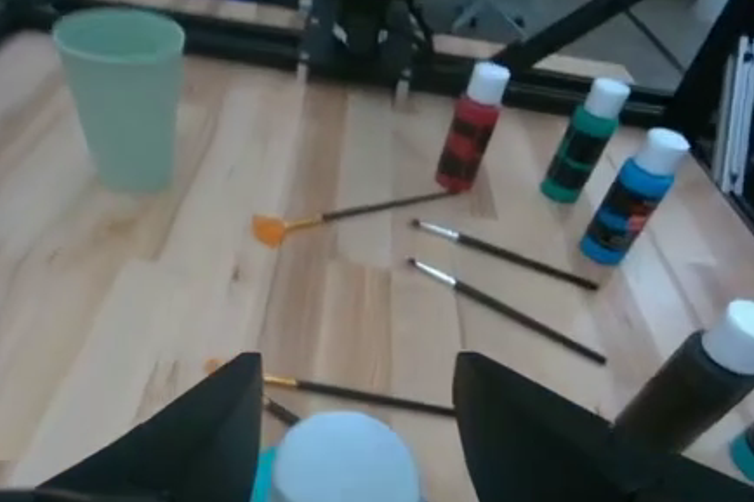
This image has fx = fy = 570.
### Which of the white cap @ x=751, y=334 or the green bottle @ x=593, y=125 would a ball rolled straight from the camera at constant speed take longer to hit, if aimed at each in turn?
the green bottle

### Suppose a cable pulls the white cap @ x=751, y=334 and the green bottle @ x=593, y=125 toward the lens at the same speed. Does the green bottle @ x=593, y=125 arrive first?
no

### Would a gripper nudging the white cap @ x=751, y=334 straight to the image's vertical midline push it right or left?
left

